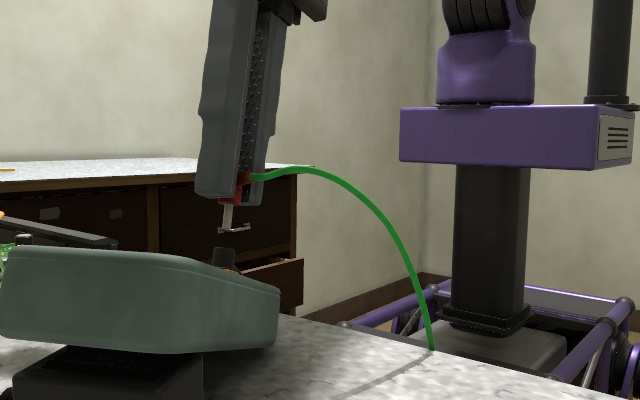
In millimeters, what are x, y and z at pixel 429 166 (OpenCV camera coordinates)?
(594, -182, 3133)

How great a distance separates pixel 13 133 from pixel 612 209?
93.86 inches

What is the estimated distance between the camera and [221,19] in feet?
0.909

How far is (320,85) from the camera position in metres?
2.374

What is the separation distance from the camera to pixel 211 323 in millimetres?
191

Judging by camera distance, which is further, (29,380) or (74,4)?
(74,4)

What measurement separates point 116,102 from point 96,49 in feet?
0.500

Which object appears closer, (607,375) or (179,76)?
(607,375)

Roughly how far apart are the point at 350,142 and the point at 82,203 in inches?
65.99

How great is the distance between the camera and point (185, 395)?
0.183 metres

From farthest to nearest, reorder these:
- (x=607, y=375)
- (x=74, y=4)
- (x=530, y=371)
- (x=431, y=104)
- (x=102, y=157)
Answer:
(x=431, y=104)
(x=102, y=157)
(x=74, y=4)
(x=607, y=375)
(x=530, y=371)

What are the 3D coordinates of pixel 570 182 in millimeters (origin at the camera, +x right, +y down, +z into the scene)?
(1168, -82, 2692)

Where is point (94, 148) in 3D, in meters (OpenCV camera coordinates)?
(-0.627, -0.143, 1.607)

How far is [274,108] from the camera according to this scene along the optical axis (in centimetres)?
29.5

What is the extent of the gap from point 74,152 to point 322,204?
1126mm

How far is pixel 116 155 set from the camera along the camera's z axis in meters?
1.662

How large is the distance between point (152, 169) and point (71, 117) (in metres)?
0.481

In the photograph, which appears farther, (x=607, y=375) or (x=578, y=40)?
(x=578, y=40)

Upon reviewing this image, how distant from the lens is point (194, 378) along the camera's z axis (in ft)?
0.621

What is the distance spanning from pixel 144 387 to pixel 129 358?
0.024 metres

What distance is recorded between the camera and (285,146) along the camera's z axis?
2.235 metres

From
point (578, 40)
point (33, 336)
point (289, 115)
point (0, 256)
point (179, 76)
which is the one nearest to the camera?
point (33, 336)

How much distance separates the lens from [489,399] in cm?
23.3
